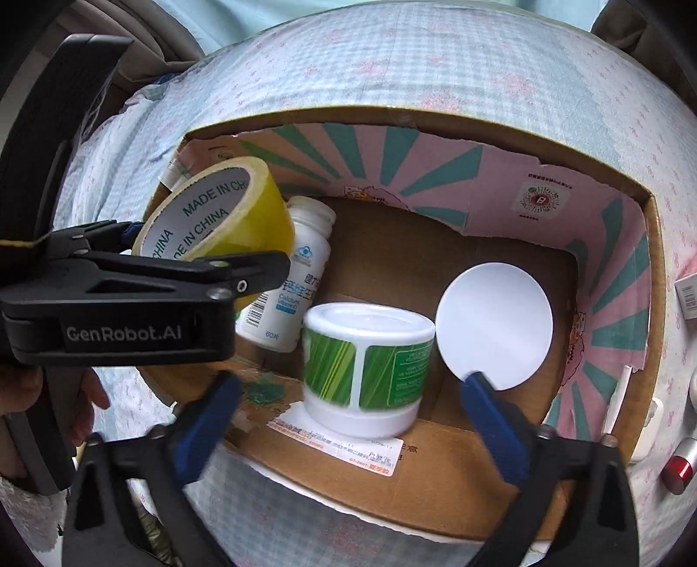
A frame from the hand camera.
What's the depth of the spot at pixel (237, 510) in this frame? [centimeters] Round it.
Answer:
19
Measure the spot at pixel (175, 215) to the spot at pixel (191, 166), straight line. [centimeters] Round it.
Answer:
7
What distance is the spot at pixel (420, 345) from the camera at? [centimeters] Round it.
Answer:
12
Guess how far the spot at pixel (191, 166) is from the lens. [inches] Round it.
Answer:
7
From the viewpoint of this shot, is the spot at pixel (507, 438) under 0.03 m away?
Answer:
No.
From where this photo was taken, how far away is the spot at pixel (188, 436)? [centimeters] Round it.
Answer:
6
